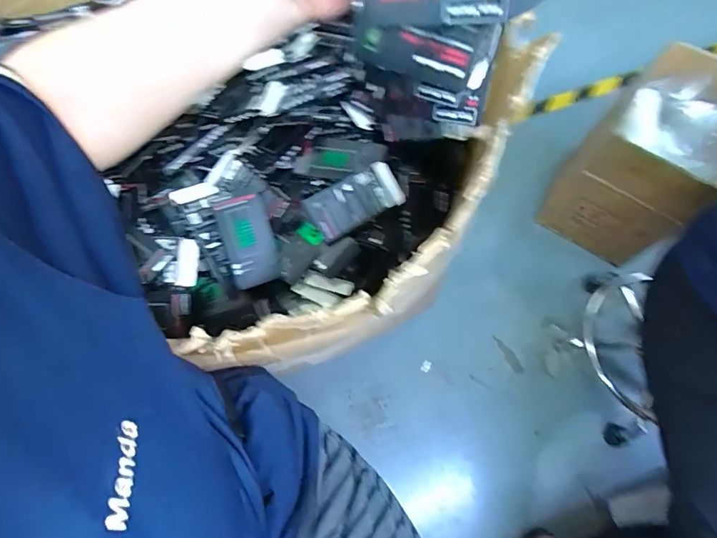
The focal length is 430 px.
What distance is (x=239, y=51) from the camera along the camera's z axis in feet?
0.949

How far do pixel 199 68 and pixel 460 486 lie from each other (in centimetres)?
89.8

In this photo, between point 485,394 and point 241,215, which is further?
point 485,394

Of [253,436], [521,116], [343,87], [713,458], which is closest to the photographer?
[253,436]

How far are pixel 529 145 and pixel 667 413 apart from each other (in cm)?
85.3

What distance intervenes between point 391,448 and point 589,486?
42.3 centimetres

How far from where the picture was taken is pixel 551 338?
0.990 meters

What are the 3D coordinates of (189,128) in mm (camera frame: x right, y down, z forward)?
(-273, -225, 678)

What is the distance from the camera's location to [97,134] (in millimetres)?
309

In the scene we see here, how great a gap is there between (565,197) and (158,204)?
2.884 feet

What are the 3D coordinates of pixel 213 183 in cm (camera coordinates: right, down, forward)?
(-24.1, -14.1, 70.0)

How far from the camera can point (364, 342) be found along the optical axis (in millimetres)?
1014

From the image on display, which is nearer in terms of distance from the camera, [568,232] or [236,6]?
[236,6]

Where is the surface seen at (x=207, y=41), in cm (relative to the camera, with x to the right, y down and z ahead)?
(-10.1, -15.2, 28.3)

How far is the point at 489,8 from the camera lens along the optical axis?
0.740 feet

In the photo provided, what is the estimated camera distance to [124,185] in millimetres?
654

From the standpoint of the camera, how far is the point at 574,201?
1.019 metres

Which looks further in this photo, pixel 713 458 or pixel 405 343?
pixel 405 343

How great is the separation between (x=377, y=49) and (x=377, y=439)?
0.824 metres

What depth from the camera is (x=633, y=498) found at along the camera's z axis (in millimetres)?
880

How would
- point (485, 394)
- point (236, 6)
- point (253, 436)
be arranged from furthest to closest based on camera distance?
point (485, 394), point (253, 436), point (236, 6)

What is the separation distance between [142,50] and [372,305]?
9.90 inches

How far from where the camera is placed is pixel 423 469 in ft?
2.975
